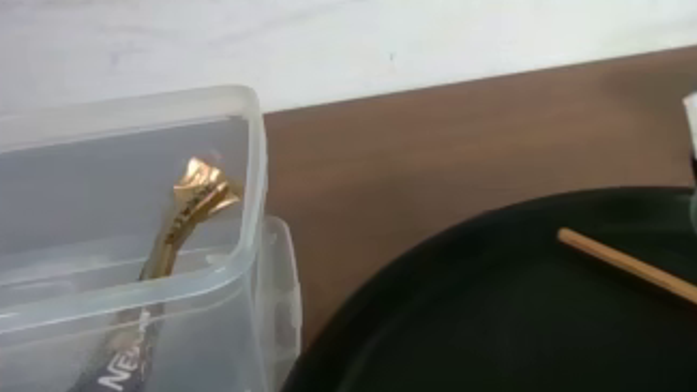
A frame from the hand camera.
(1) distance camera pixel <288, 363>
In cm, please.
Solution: ~35.5 cm
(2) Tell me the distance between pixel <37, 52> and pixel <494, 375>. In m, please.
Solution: ~0.443 m
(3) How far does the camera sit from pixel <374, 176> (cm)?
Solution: ~51.0 cm
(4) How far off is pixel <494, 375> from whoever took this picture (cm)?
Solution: ~32.5 cm
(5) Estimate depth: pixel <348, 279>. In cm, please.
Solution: ~41.4 cm
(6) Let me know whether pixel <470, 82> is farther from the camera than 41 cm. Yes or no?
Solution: Yes
